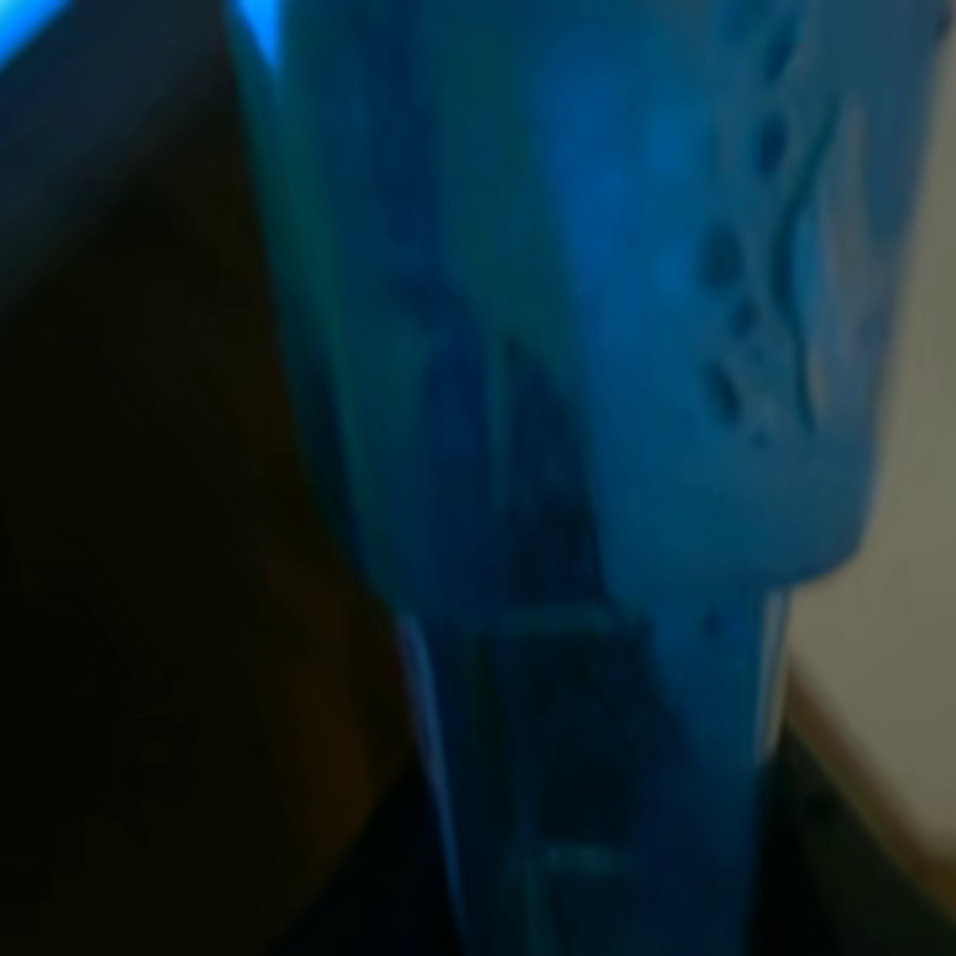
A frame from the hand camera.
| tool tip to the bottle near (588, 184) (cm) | 6.5 |
